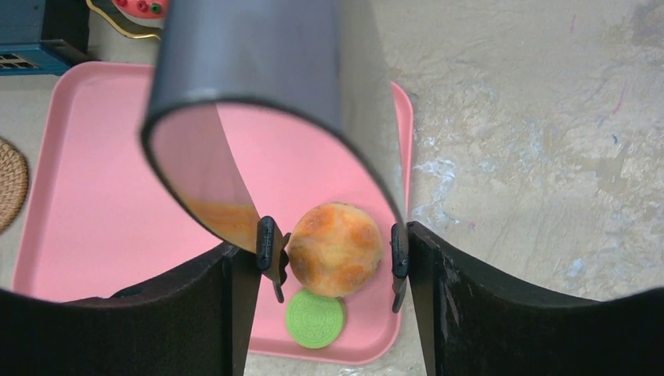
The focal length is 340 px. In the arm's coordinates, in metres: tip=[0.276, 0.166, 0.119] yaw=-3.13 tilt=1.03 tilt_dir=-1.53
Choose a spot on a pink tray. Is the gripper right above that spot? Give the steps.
Pink tray: at (109, 233)
Going straight down, the gripper lands at: (344, 233)
Offset right in the image ≈ -0.194 m
Offset up in the image ≈ 0.000 m
Image right, in the arm's axes = (cos(yaw), sin(yaw)) = (cos(-3.13), sin(-3.13)) = (-1.000, -0.012)
Image up, in the arm's axes = (-sin(yaw), cos(yaw)) = (0.012, -1.000)
Move = offset right * image right + offset up * image up = -0.194 * (-1.000, -0.012) + 0.000 * (0.012, -1.000) = (0.194, 0.002) m
Goal = tip + move = (0.276, 0.166) + (0.194, 0.002) = (0.470, 0.168) m
Distance to move = sqrt(0.194^2 + 0.002^2) = 0.194 m
Lined up (within 0.02 m)? 0.194 >= 0.02, so no
